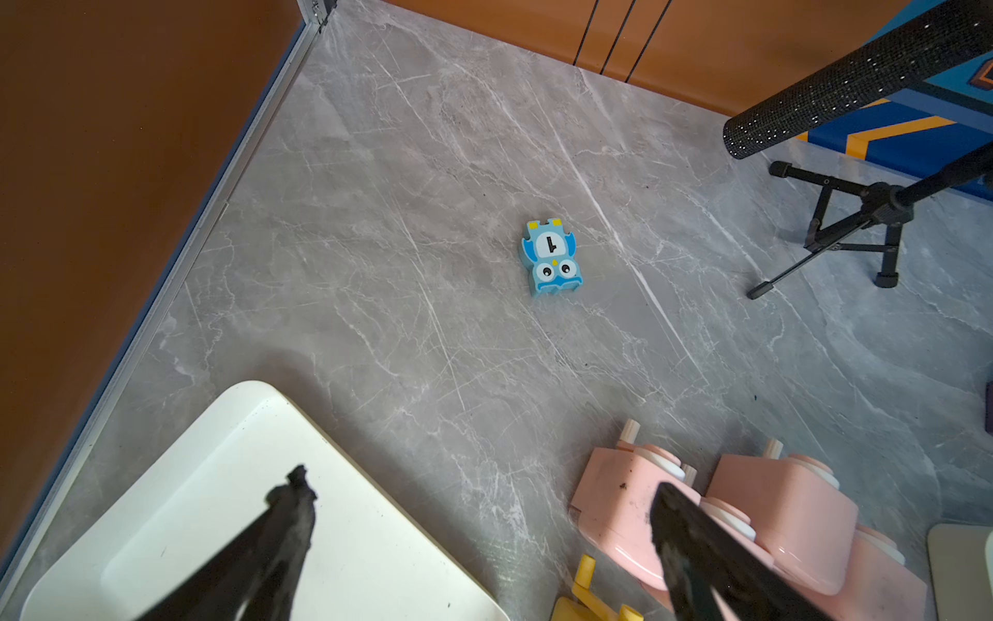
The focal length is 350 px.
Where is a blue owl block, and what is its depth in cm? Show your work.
Location: (546, 247)
Opposite edges: (542, 225), (556, 293)
Size in the image = √((556 − 542)² + (293 − 225)²) = 69 px
Physical size ≈ 6.5 cm
Distance = focal length × physical size / size in the image = 350 × 6.5 / 69 = 33.0 cm
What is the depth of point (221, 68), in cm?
36.4
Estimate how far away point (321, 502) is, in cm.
27.4
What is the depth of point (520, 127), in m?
0.40
